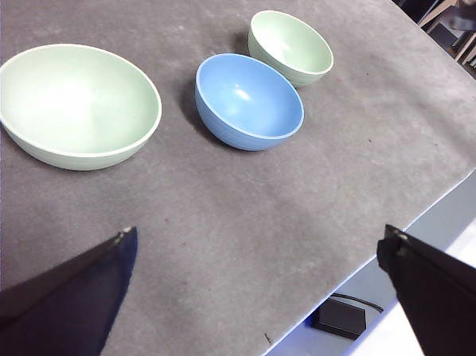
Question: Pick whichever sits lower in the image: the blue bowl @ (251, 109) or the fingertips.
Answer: The fingertips.

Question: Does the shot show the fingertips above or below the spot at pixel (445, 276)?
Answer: Above.

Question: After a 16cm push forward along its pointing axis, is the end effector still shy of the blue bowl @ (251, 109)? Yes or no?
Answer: Yes.

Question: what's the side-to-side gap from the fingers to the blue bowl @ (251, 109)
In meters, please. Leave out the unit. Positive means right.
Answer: -0.012

